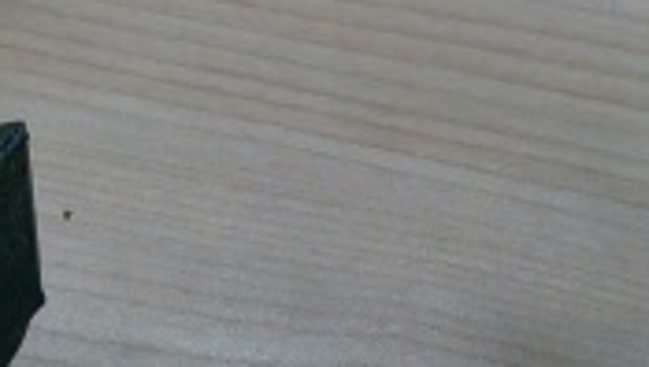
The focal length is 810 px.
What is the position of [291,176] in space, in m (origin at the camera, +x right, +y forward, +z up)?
(-0.006, 0.135, 0.002)

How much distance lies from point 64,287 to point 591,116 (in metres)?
0.094

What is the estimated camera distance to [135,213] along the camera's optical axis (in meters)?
0.131

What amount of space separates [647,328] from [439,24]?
0.209ft

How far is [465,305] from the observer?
0.127 m

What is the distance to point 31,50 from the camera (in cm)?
14.4

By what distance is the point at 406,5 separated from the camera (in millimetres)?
154

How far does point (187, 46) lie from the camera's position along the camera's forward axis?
0.480 ft

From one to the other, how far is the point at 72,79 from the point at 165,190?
0.094 ft

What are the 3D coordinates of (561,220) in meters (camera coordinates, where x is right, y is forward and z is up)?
(0.038, 0.134, -0.006)

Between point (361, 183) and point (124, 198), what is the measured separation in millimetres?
39

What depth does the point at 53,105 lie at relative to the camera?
0.456ft

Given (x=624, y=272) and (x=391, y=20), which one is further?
(x=391, y=20)

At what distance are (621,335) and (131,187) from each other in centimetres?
8.0

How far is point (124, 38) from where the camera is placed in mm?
146

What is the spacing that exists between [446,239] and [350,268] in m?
0.017

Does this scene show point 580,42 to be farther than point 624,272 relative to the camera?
Yes

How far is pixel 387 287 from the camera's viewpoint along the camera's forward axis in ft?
0.419

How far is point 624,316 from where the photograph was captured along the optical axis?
12.8 cm

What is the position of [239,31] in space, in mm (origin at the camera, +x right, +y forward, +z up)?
(-16, 148, 29)
